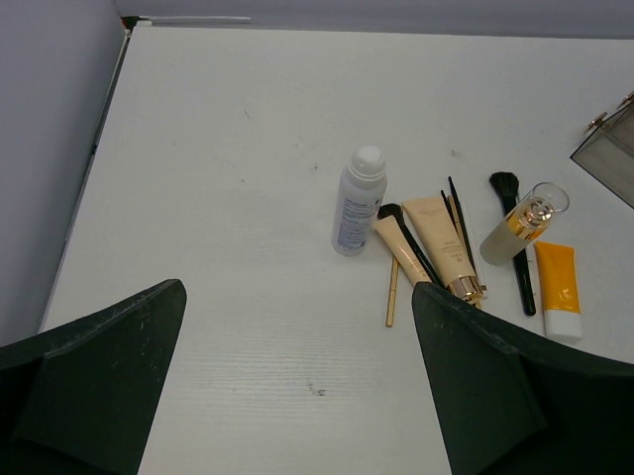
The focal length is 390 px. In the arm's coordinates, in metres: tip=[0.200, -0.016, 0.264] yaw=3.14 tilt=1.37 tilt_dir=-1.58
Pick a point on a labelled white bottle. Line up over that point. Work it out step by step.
Labelled white bottle: pixel (364, 180)
Where the gripper would land: (298, 385)
Gap right in the image ~ 0.051 m
Gap up in the image ~ 0.143 m
Image right, in the arm's axes = (cos(yaw), sin(yaw)) = (cos(3.14), sin(3.14)) = (-1.000, 0.002)
Image up, in the arm's axes = (-sin(yaw), cos(yaw)) = (-0.002, -1.000)
Move = gap right * image right + gap up * image up = 0.051 * (-1.000, 0.002) + 0.143 * (-0.002, -1.000) = (-0.051, -0.143) m
Target = tip + move = (0.200, -0.016) + (-0.051, -0.143) = (0.149, -0.159) m
Distance to move = sqrt((-0.051)**2 + (-0.143)**2) = 0.152 m
Already lined up (within 0.02 m)? 0.152 >= 0.02, so no
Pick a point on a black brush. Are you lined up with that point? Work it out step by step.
Black brush: pixel (505, 182)
Where the gripper would land: (298, 385)
Gap right in the image ~ 0.255 m
Gap up in the image ~ 0.241 m
Image right, in the arm's axes = (cos(yaw), sin(yaw)) = (cos(3.14), sin(3.14)) = (-1.000, 0.002)
Image up, in the arm's axes = (-sin(yaw), cos(yaw)) = (-0.002, -1.000)
Move = gap right * image right + gap up * image up = 0.255 * (-1.000, 0.002) + 0.241 * (-0.002, -1.000) = (-0.255, -0.240) m
Target = tip + move = (0.200, -0.016) + (-0.255, -0.240) = (-0.055, -0.256) m
Distance to move = sqrt((-0.255)**2 + (-0.240)**2) = 0.350 m
Lined up (within 0.02 m)? 0.350 >= 0.02, so no
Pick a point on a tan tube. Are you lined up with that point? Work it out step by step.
Tan tube: pixel (428, 215)
Where the gripper would land: (298, 385)
Gap right in the image ~ 0.149 m
Gap up in the image ~ 0.189 m
Image right, in the arm's axes = (cos(yaw), sin(yaw)) = (cos(3.14), sin(3.14)) = (-1.000, 0.002)
Image up, in the arm's axes = (-sin(yaw), cos(yaw)) = (-0.002, -1.000)
Move = gap right * image right + gap up * image up = 0.149 * (-1.000, 0.002) + 0.189 * (-0.002, -1.000) = (-0.149, -0.189) m
Target = tip + move = (0.200, -0.016) + (-0.149, -0.189) = (0.051, -0.205) m
Distance to move = sqrt((-0.149)**2 + (-0.189)**2) = 0.241 m
Lined up (within 0.02 m)? 0.241 >= 0.02, so no
